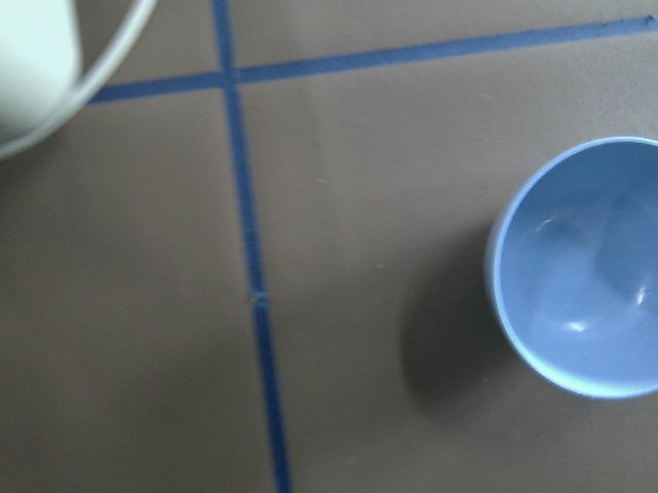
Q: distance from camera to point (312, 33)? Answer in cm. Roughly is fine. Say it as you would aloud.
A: twenty-nine centimetres
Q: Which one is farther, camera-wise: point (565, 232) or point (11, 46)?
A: point (565, 232)
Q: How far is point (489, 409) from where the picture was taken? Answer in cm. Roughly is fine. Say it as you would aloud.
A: thirty centimetres
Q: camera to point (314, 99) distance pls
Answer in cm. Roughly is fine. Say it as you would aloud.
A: twenty-nine centimetres
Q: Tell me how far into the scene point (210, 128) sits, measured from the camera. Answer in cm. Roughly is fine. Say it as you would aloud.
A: twenty-nine centimetres
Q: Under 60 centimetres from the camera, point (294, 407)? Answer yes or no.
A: yes
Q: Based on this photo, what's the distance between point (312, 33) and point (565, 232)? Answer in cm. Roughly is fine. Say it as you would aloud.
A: twenty centimetres
